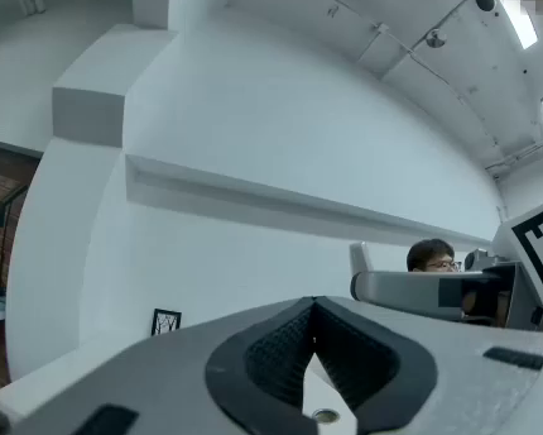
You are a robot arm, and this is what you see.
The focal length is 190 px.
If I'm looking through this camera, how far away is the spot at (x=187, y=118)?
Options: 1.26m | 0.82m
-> 0.82m
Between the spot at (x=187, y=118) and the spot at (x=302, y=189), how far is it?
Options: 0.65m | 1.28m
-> 0.65m
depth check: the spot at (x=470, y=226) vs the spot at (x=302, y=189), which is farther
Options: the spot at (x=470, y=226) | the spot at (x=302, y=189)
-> the spot at (x=470, y=226)
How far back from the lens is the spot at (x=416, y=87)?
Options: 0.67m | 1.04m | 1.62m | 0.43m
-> 1.62m
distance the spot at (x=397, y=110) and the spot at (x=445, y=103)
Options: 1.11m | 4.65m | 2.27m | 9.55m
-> 1.11m
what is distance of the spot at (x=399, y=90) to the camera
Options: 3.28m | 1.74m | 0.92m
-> 1.74m
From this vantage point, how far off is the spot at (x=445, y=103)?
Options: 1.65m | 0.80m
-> 1.65m
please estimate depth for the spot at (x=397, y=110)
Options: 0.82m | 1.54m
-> 1.54m
